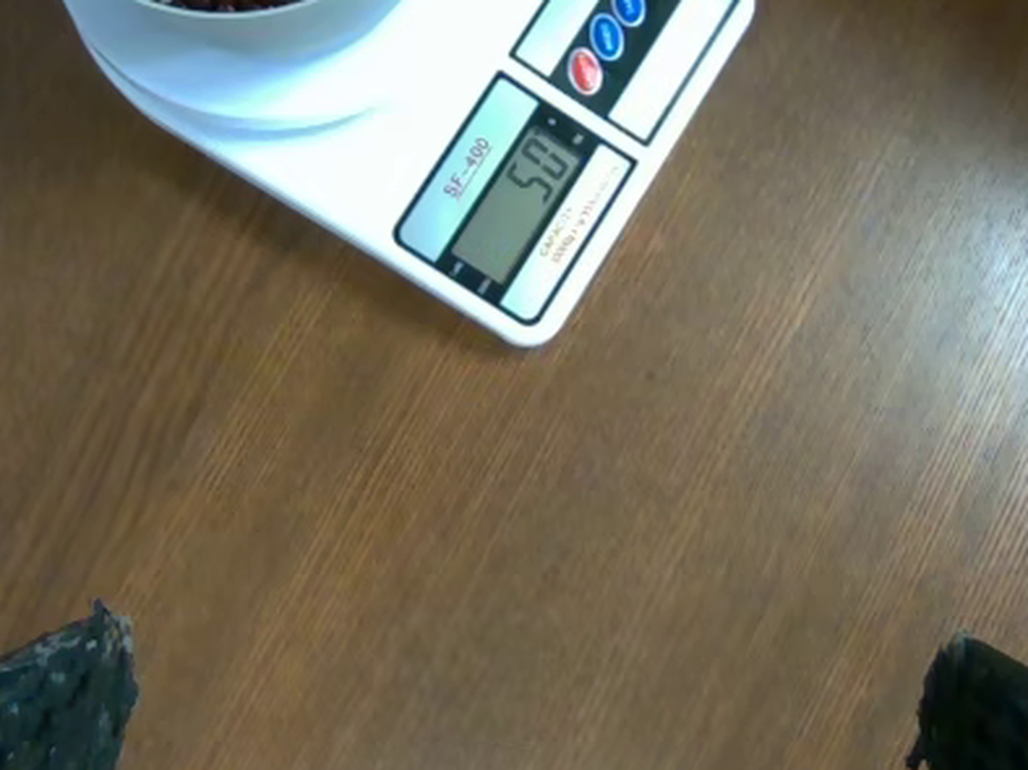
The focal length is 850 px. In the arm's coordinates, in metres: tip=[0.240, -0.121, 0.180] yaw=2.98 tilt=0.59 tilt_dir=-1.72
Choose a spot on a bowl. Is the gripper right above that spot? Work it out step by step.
Bowl: at (306, 27)
Where the gripper would land: (542, 554)
Offset right in the image ~ -0.064 m
Offset up in the image ~ 0.146 m
Image right, in the arm's axes = (cos(yaw), sin(yaw)) = (cos(2.98), sin(2.98)) = (-0.987, 0.161)
Image up, in the arm's axes = (-sin(yaw), cos(yaw)) = (-0.161, -0.987)
Move = offset right * image right + offset up * image up = -0.064 * (-0.987, 0.161) + 0.146 * (-0.161, -0.987) = (0.040, -0.154) m
New position = tip + move = (0.240, -0.121) + (0.040, -0.154) = (0.280, -0.275) m
Distance to move = sqrt(0.040**2 + (-0.154)**2) = 0.159 m
Lined up (within 0.02 m)? 0.159 >= 0.02, so no
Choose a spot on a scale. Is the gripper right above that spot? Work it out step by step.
Scale: at (463, 139)
Where the gripper would land: (542, 554)
Offset right in the image ~ -0.026 m
Offset up in the image ~ 0.135 m
Image right, in the arm's axes = (cos(yaw), sin(yaw)) = (cos(2.98), sin(2.98)) = (-0.987, 0.161)
Image up, in the arm's axes = (-sin(yaw), cos(yaw)) = (-0.161, -0.987)
Move = offset right * image right + offset up * image up = -0.026 * (-0.987, 0.161) + 0.135 * (-0.161, -0.987) = (0.004, -0.137) m
New position = tip + move = (0.240, -0.121) + (0.004, -0.137) = (0.244, -0.258) m
Distance to move = sqrt(0.004**2 + (-0.137)**2) = 0.137 m
Lined up (within 0.02 m)? 0.137 >= 0.02, so no
